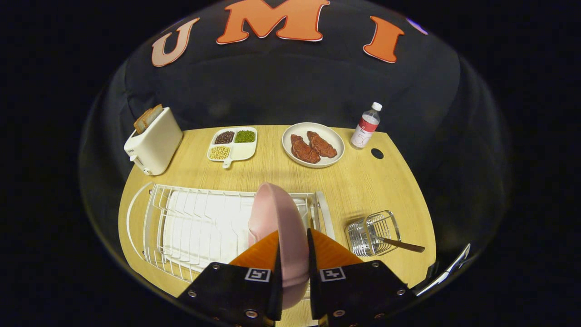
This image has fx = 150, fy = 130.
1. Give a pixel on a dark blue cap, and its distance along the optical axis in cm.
Can't see any dark blue cap
2. Find a plastic bottle and give the pixel.
(366, 127)
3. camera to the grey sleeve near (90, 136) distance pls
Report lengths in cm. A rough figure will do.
Not in the image
4. In this picture, how far from the camera is the spot at pixel (275, 126), in cm? A rough figure will do.
51
5. Is there a dark-handled spoon in this image?
Yes
